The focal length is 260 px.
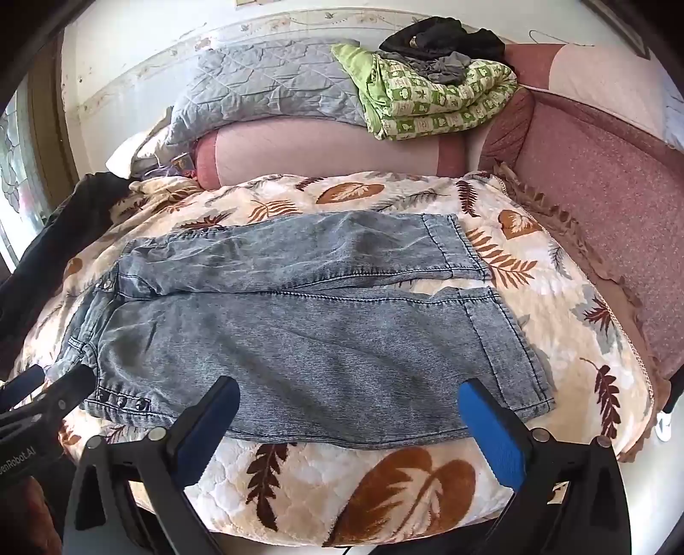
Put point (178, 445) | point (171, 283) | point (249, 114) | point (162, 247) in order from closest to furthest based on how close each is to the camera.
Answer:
point (178, 445), point (171, 283), point (162, 247), point (249, 114)

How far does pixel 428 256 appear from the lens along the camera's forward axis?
1.137 ft

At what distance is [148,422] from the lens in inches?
6.94

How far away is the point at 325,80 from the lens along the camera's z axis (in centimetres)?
48.2

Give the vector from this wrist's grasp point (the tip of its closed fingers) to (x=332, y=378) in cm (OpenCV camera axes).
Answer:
(-1.3, 3.1, 9.3)

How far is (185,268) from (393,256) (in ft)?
0.918

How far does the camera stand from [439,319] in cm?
26.5

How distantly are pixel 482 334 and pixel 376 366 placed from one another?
0.394ft

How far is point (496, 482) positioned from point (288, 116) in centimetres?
82.0

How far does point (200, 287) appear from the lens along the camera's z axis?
0.298 m

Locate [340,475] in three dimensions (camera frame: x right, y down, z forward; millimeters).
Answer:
(-5, 136, 173)

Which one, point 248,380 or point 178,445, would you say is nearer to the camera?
point 178,445

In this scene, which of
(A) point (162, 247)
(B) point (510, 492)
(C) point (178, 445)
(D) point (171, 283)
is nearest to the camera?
(C) point (178, 445)

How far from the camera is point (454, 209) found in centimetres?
46.8

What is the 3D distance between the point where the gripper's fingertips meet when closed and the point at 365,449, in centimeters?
9.7

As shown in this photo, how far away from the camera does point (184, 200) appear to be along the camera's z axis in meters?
0.572

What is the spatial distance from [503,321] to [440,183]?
0.441 metres

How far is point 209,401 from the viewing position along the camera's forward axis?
0.281 ft

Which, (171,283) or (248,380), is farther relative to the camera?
(171,283)

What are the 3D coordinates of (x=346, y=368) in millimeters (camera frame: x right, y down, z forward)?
(0, 60, 227)

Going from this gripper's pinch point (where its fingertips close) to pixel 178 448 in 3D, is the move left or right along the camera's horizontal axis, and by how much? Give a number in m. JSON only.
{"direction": "left", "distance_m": 0.053}

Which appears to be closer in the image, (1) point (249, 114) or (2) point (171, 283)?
(2) point (171, 283)

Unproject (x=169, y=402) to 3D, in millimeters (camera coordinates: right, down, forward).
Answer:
(-165, 95, 192)

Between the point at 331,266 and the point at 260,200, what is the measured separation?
0.318 metres

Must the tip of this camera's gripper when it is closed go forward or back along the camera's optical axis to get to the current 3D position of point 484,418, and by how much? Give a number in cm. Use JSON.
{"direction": "back", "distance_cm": 4.8}

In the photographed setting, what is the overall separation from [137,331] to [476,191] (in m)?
0.726

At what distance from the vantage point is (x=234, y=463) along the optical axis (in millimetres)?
174
